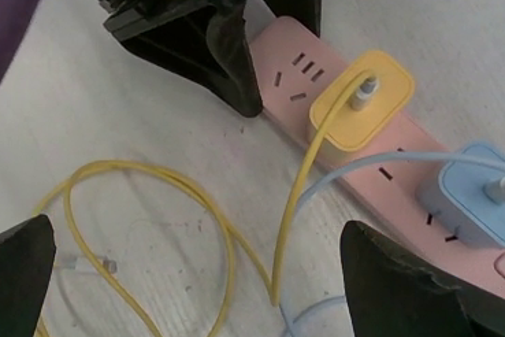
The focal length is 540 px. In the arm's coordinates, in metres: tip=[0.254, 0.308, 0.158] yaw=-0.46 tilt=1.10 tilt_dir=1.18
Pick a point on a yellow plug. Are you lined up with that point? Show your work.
Yellow plug: at (386, 91)
Where the gripper would land if lowered vertically: (241, 258)
Offset right in the picture ≈ 0.067 m
Offset up in the picture ≈ 0.063 m
Picture right, in the arm's axes = (cos(yaw), sin(yaw)) = (cos(-0.46), sin(-0.46)) = (0.896, -0.444)
Picture up, in the arm's axes = (-sin(yaw), cos(yaw)) = (0.444, 0.896)
Move = offset right × picture right + offset up × picture up = 0.067 × (0.896, -0.444) + 0.063 × (0.444, 0.896) = (0.088, 0.027) m
New position = tip + move = (0.254, 0.308) + (0.088, 0.027) = (0.342, 0.335) m
Length of the move = √(0.088² + 0.027²) = 0.092 m
Lined up (within 0.02 m)? 0.092 ≥ 0.02, so no
